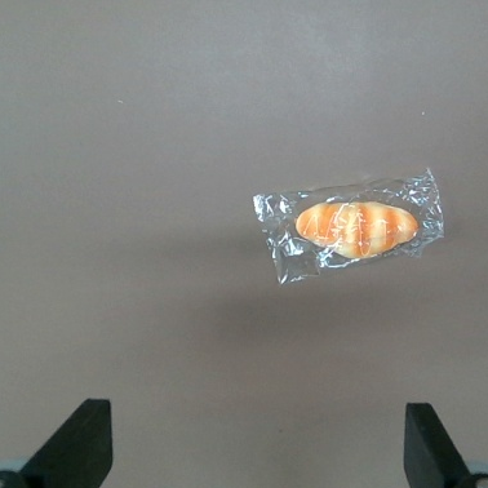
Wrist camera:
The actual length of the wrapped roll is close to 20.1 cm.
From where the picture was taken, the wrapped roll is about 55.6 cm away.
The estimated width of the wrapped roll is 8.8 cm.
